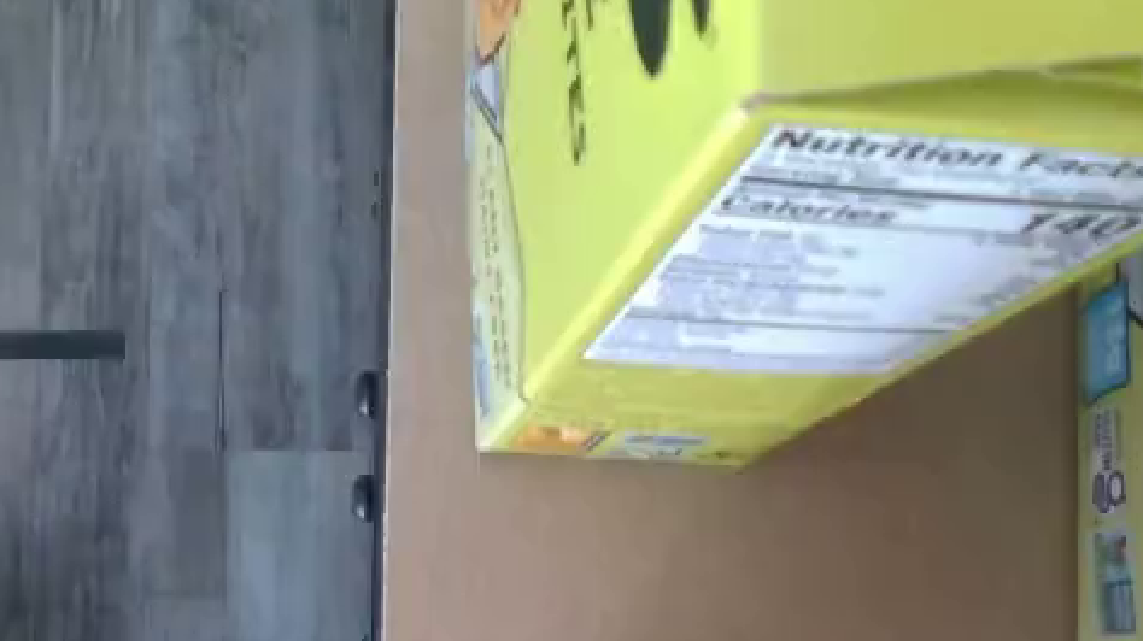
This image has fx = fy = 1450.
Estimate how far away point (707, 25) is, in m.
0.121
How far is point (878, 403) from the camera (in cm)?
26.6
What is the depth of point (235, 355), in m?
0.979
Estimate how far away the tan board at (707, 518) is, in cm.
26.3
